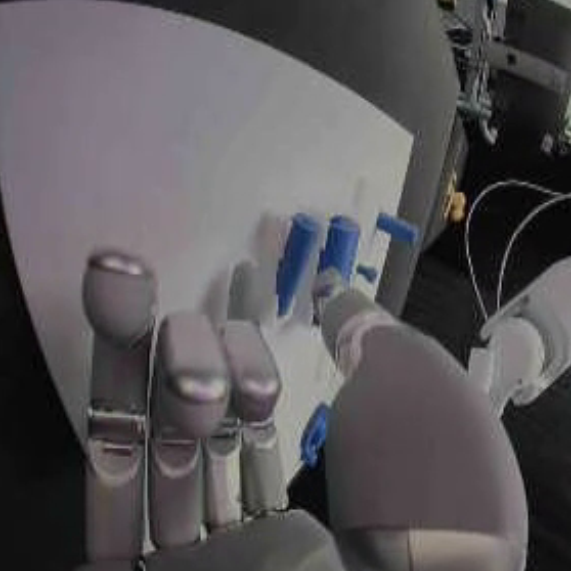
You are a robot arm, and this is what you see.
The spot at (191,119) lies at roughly 10 centimeters from the camera.
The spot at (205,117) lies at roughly 10 centimeters from the camera.
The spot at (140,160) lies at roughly 8 centimeters from the camera.
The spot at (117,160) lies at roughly 8 centimeters from the camera.
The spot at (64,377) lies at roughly 8 centimeters from the camera.
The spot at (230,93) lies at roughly 11 centimeters from the camera.
